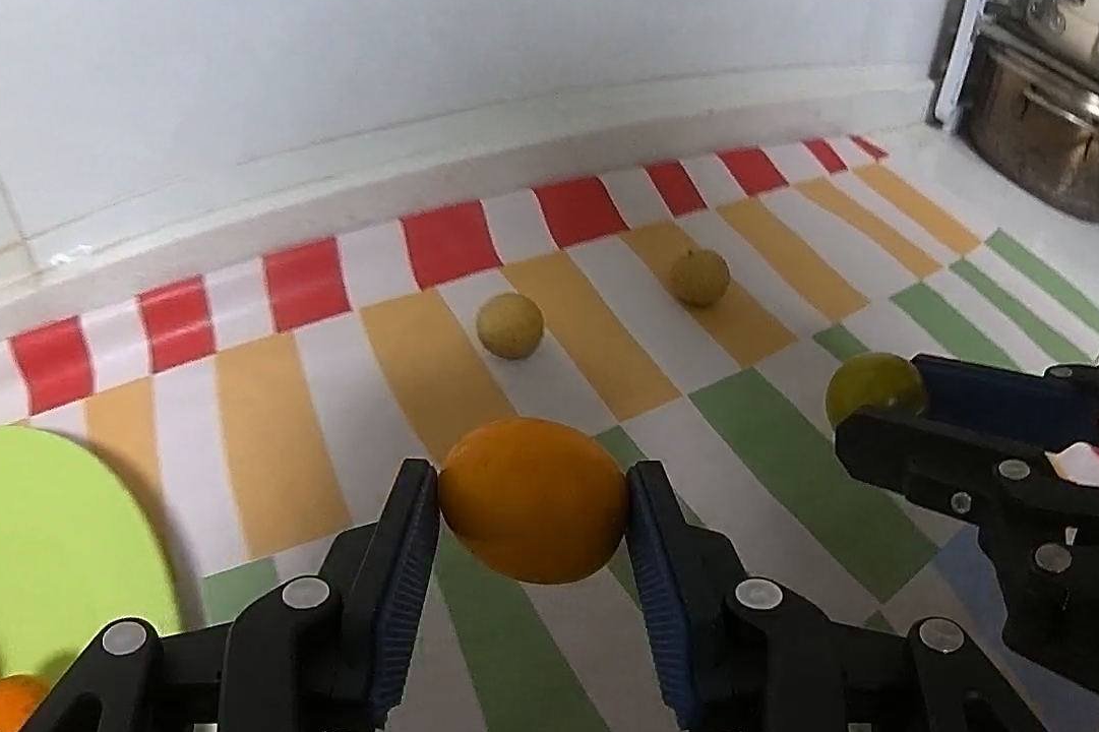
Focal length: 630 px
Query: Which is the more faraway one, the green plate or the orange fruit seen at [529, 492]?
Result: The green plate.
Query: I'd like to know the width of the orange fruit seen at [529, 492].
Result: 36 mm.
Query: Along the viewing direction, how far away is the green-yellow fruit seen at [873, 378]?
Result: 147 mm.
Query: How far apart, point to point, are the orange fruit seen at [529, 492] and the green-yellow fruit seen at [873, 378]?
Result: 100 mm.
